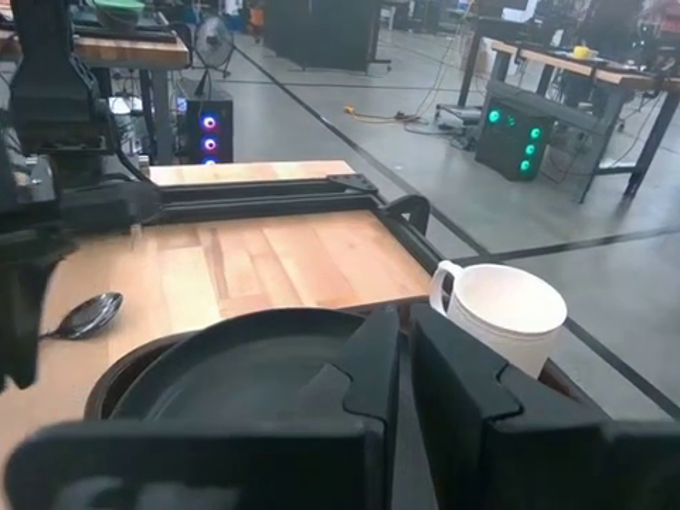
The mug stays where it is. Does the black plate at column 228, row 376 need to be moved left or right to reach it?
right

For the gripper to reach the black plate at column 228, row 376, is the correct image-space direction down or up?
down

